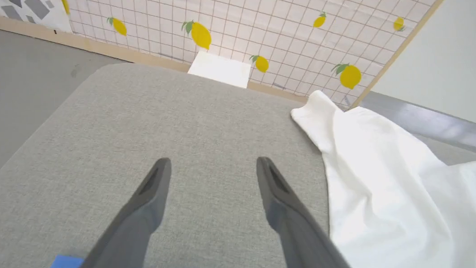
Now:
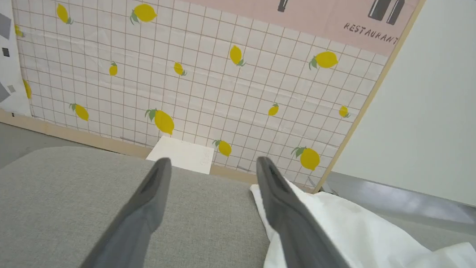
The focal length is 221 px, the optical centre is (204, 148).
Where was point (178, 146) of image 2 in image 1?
[215, 61]
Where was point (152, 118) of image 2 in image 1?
[189, 31]
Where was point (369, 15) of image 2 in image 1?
out of view
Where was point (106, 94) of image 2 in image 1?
[141, 5]
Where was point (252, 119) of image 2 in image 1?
[294, 32]
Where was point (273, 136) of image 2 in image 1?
[315, 51]
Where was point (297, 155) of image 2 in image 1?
[337, 72]
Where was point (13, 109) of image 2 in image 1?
[54, 26]
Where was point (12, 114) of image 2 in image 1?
[54, 31]
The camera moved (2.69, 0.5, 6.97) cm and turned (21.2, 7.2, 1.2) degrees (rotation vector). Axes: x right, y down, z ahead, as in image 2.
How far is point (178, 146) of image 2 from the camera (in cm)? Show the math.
Match in image 1: (215, 61)
Lens distortion: small
Without the rotation = (215, 61) rotated by (-21.2, -7.2, -1.2) degrees = (186, 147)
Parallax in x = 186 − 178 = 8 px, too small to triangulate
Depth by eye ≈ 86.7 cm
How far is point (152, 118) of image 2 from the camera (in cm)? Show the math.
Match in image 1: (189, 31)
Lens distortion: small
Without the rotation = (189, 31) rotated by (-21.2, -7.2, -1.2) degrees = (162, 122)
Parallax in x = 162 − 152 = 10 px
Pixels from centre = 162 − 204 = -42 px
Depth = (focal length × move right − pixels from centre × move ahead) ÷ parallax = (221 × 2.69 − (-42) × 6.97) ÷ 10 = (594.49 − (-292.74)) ÷ 10 = 887.23 ÷ 10 = 88.7 cm
